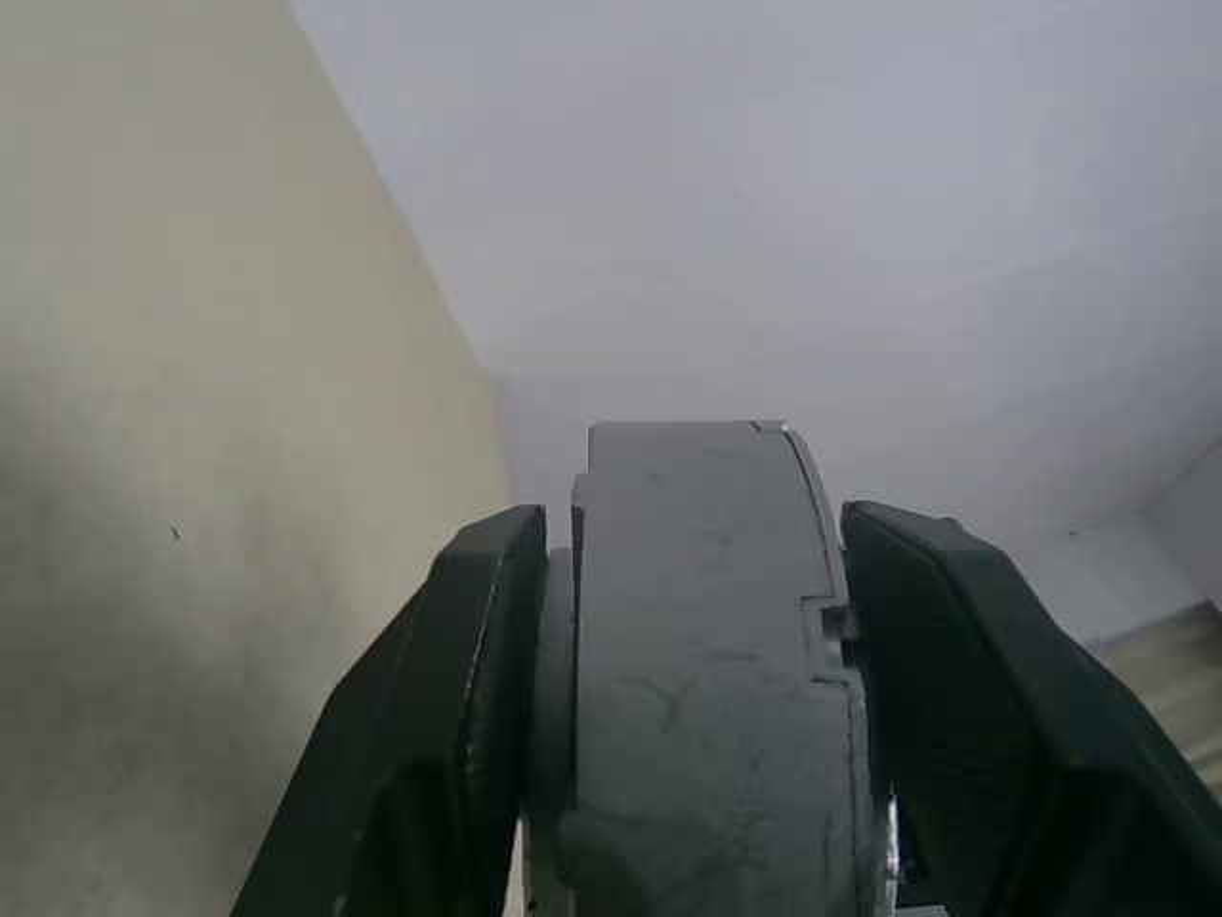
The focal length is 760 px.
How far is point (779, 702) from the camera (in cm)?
7.2
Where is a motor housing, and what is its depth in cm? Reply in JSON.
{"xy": [709, 669], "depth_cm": 7.4}
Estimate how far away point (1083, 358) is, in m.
0.887
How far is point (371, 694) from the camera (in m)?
0.066
